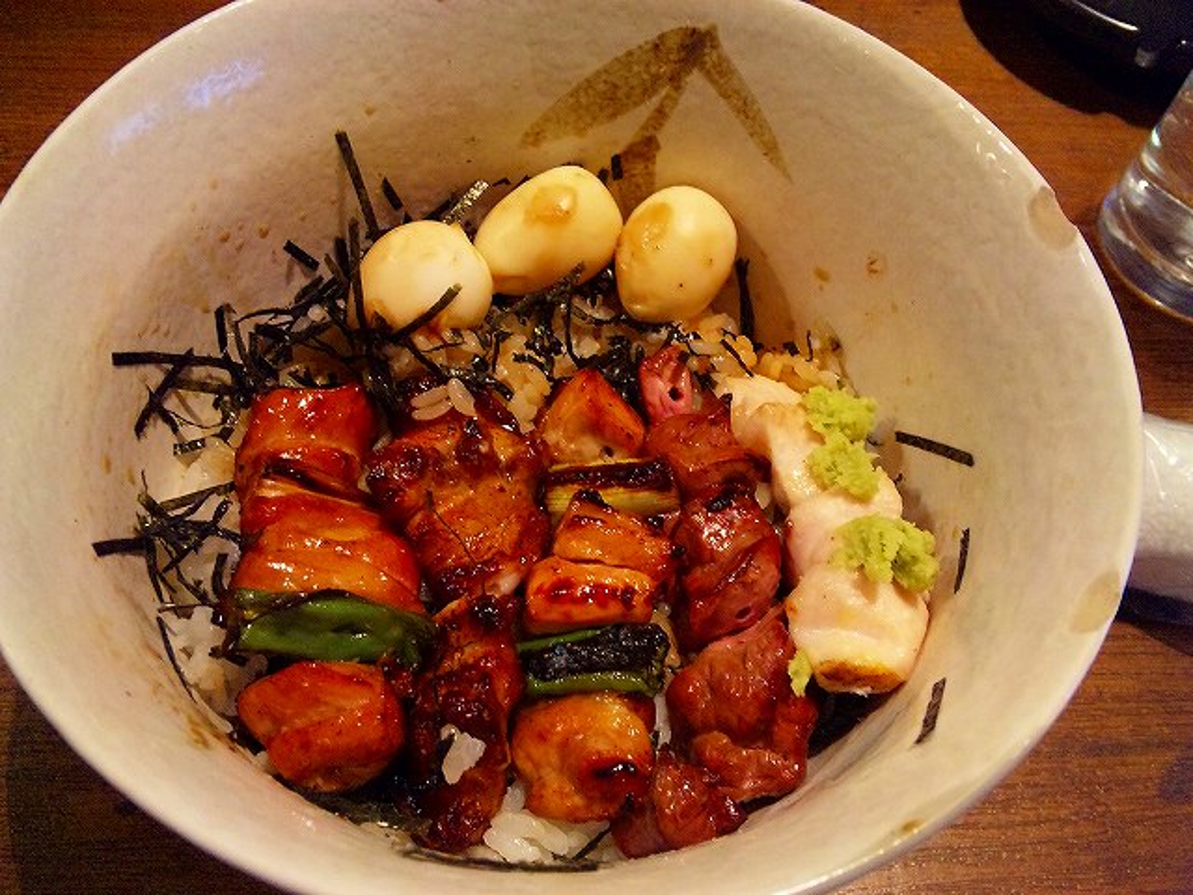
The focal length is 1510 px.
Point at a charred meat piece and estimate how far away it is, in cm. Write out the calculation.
Position in the image: (470, 709)
Edges: (448, 851), (481, 595)
Size in pixels = √((481 − 448)² + (851 − 595)²) = 258 px
Actual size ≈ 5.0 cm
Depth = focal length × actual size ÷ size in pixels = 1510 × 5.0 ÷ 258 = 29.3 cm
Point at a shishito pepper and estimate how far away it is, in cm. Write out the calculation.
Position in the image: (329, 627)
Edges: (233, 618), (433, 638)
Size in pixels = √((433 − 233)² + (638 − 618)²) = 201 px
Actual size ≈ 3.9 cm
Depth = focal length × actual size ÷ size in pixels = 1510 × 3.9 ÷ 201 = 29.3 cm
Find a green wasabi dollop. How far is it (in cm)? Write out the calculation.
Position in the image: (888, 550)
Edges: (837, 536), (938, 567)
Size in pixels = √((938 − 837)² + (567 − 536)²) = 106 px
Actual size ≈ 2.2 cm
Depth = focal length × actual size ÷ size in pixels = 1510 × 2.2 ÷ 106 = 31.3 cm
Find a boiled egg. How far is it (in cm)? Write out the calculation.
Position in the image: (550, 230)
Edges: (489, 263), (612, 196)
Size in pixels = √((612 − 489)² + (263 − 196)²) = 140 px
Actual size ≈ 3.3 cm
Depth = focal length × actual size ÷ size in pixels = 1510 × 3.3 ÷ 140 = 35.6 cm
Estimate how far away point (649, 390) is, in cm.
35.1
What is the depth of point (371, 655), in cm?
29.8
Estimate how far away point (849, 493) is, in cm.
32.2
